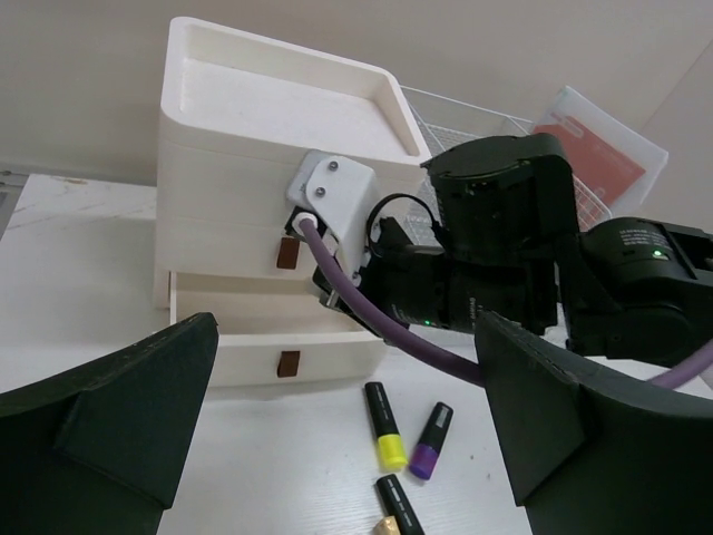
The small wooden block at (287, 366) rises 6 cm from the tabletop.
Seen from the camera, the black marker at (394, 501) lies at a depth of 43 cm.
